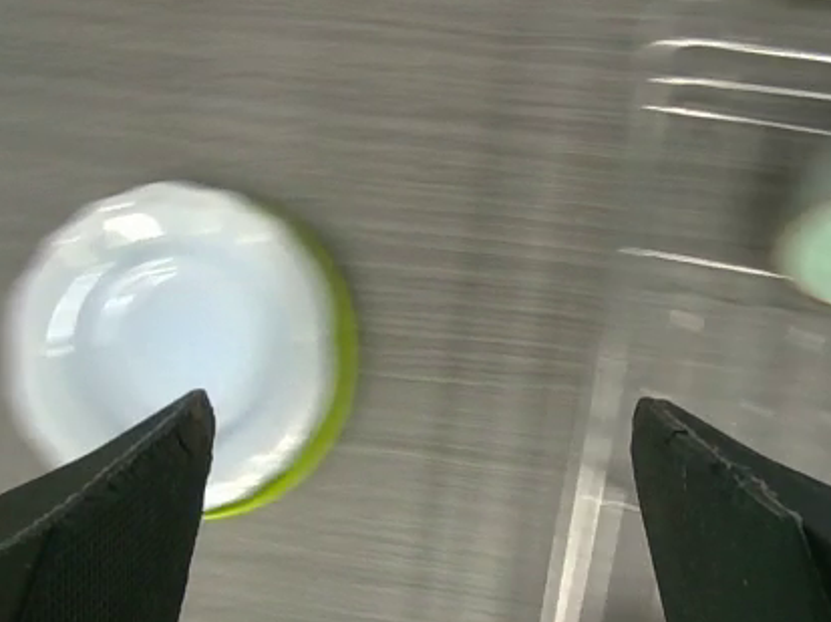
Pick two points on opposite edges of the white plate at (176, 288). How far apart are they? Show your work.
True size ~ 15.2 cm
Edges: (13, 294), (333, 383)
Apparent size = sqrt((333 - 13)**2 + (383 - 294)**2) = 332 px
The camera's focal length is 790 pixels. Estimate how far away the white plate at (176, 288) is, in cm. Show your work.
Depth = focal length * true size / apparent size = 790 * 15.2 / 332 = 36.2 cm
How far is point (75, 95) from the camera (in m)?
0.381
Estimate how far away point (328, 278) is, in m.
0.373
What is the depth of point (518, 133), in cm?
36.7
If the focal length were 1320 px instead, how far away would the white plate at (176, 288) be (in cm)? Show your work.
Depth = focal length * true size / apparent size = 1320 * 15.2 / 332 = 60.4 cm
